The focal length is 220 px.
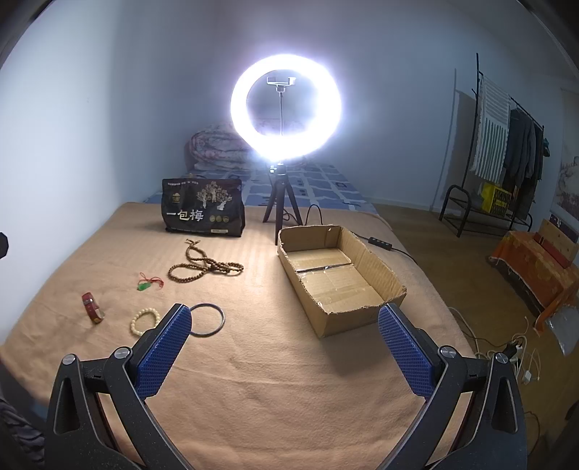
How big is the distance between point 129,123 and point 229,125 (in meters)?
0.631

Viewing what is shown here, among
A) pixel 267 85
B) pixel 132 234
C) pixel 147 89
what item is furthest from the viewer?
pixel 147 89

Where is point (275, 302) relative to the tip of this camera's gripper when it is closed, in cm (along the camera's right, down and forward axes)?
(-1.9, 7.4, 26.0)

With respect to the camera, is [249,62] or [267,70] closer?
[267,70]

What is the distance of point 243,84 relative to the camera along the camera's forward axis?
0.432 metres

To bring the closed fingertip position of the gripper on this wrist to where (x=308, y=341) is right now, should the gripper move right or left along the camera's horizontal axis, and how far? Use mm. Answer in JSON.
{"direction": "right", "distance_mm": 36}

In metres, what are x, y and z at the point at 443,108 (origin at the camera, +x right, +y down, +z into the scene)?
(1.469, -1.225, 1.392)

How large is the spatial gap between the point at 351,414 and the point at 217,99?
6.070 feet

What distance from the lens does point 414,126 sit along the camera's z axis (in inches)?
60.17

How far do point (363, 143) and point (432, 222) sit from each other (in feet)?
3.033

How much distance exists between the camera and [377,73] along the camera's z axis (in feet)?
4.311

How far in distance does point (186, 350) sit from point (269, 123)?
1.649 ft

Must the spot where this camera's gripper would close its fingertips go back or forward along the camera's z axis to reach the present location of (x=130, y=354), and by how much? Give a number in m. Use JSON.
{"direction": "back", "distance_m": 0.069}

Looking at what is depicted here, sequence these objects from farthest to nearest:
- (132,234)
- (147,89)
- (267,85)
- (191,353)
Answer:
(147,89) > (132,234) > (267,85) > (191,353)

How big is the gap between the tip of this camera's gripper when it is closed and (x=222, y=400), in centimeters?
20.9

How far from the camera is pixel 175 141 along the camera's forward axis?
1045 mm

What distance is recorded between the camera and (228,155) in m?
1.224

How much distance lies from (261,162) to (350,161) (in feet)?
2.830

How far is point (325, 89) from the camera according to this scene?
41.1cm

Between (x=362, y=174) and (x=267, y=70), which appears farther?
(x=362, y=174)

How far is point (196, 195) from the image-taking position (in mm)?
549

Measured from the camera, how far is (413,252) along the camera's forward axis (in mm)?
1228

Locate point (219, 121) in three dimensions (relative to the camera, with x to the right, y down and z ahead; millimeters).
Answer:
(-394, -716, 1160)

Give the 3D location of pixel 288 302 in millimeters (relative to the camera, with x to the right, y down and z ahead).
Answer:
(6, 112, 389)

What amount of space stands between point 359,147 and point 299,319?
1707 millimetres

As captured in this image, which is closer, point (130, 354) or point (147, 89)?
point (130, 354)

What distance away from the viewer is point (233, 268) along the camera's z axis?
46.6 centimetres
